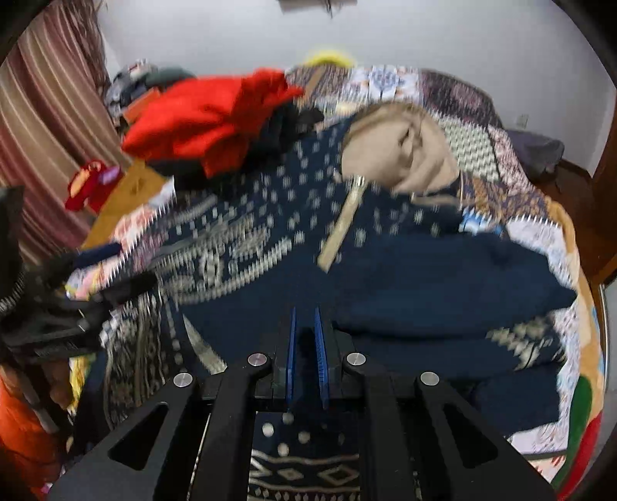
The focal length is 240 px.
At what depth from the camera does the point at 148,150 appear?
289 mm

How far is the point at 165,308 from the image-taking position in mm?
247

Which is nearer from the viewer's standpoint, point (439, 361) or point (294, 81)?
point (439, 361)

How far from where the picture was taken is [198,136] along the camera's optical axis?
0.888 feet

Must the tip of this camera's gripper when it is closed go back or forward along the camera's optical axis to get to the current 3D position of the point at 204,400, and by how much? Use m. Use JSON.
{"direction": "back", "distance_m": 0.070}

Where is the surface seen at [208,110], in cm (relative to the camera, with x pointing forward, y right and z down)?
(25.0, -11.9, -18.5)

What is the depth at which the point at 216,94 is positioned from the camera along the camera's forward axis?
256 mm

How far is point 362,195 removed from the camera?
0.26m

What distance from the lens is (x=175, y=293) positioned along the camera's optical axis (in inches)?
10.34

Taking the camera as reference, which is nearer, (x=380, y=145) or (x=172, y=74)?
(x=380, y=145)

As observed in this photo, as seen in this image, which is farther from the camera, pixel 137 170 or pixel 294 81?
pixel 137 170

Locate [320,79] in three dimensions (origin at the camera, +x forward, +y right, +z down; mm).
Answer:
(542, 55, -496)

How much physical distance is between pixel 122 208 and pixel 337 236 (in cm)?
76.7

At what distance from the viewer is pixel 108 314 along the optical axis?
111 millimetres

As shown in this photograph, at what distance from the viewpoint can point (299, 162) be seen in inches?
12.77

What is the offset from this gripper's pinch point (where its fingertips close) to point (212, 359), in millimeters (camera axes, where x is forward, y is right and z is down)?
(51, -77, 53)

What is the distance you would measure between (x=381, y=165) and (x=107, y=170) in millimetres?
1224

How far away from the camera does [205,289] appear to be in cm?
25.6

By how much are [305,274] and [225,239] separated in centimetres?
11.8

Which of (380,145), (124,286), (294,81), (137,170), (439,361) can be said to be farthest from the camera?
(137,170)

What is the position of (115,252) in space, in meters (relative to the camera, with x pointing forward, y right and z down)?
(0.192, -0.191, -0.002)

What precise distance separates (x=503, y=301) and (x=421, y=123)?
0.35m

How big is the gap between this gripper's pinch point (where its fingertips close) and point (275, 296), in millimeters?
98

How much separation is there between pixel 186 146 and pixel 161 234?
16.1cm

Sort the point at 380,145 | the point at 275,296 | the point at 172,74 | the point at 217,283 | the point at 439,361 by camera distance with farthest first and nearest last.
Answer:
1. the point at 172,74
2. the point at 380,145
3. the point at 217,283
4. the point at 275,296
5. the point at 439,361

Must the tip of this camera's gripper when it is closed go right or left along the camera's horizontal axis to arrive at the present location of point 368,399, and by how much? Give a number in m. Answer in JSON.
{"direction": "right", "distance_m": 0.018}

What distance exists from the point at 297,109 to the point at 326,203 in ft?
0.79
